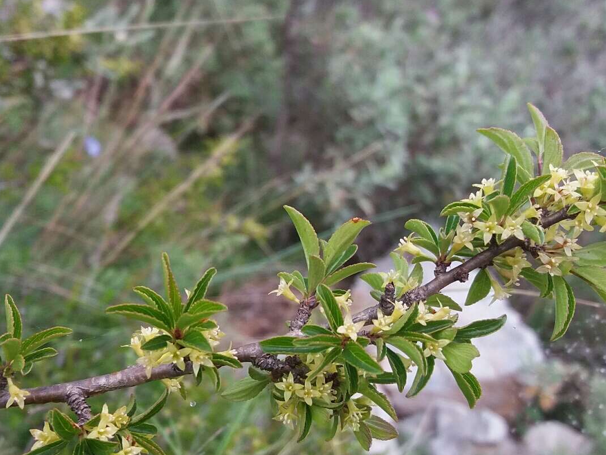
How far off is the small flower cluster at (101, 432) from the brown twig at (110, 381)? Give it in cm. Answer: roughly 1.4 centimeters
